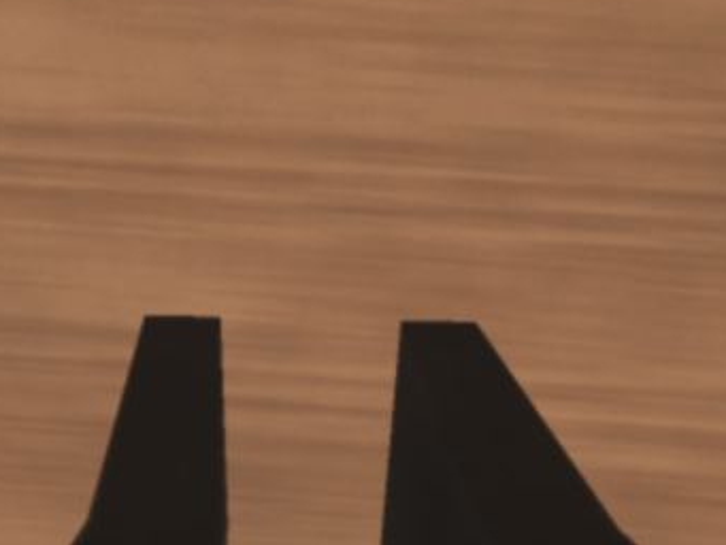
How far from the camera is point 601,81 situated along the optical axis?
22.3 cm

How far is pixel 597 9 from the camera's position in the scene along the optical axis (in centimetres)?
21.7

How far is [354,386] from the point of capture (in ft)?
0.812

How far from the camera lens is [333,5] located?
0.210 meters

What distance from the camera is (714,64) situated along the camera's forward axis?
0.225m
